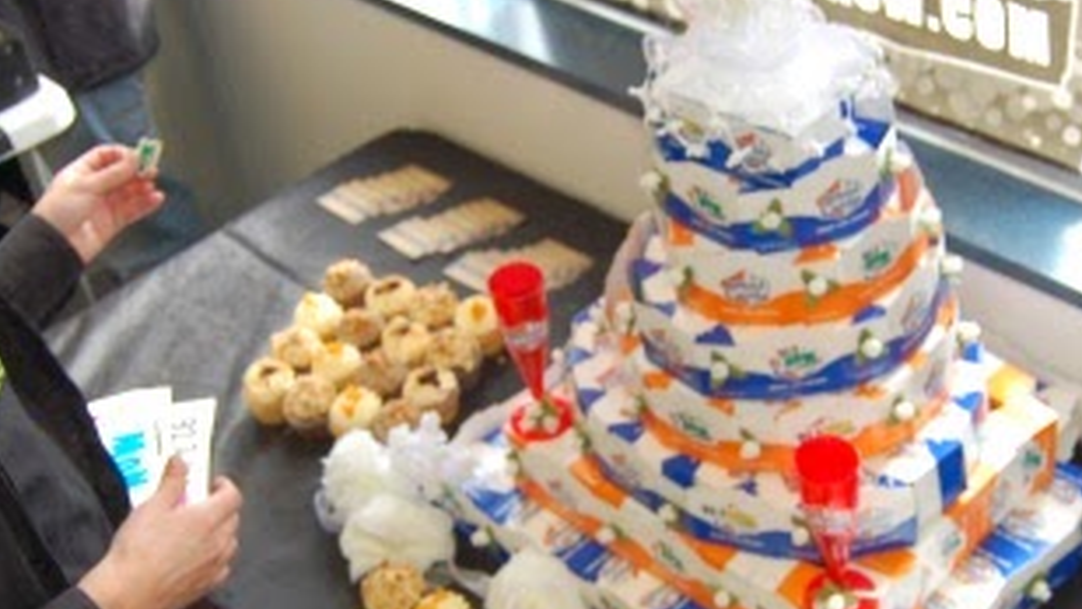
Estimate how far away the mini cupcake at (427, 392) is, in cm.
197.4
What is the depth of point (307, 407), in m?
1.980
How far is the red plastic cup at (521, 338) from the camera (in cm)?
170.3
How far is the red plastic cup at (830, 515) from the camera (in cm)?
140.5
